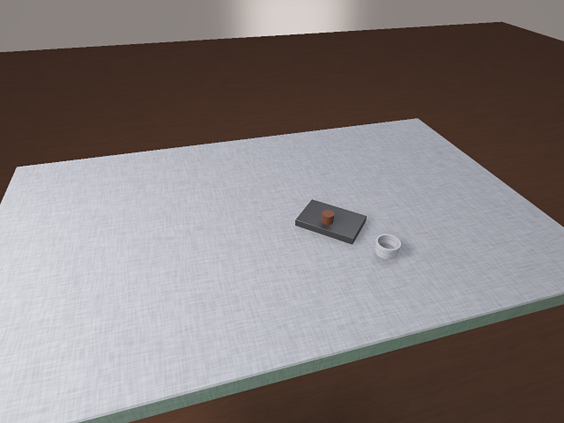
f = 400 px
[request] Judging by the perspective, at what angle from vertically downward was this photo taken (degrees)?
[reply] 53
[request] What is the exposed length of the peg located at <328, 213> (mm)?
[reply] 16
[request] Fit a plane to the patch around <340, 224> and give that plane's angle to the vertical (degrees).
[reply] 90
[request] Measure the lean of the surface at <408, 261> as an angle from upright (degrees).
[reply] 90
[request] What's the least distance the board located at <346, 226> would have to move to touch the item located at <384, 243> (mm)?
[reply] 33
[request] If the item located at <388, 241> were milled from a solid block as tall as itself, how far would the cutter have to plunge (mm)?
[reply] 16
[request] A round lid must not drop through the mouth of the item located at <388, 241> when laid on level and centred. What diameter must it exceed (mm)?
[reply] 32
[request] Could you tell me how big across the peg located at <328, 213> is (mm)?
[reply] 19
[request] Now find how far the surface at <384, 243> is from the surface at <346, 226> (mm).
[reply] 66
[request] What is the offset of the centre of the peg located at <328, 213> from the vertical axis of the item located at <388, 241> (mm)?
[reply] 106
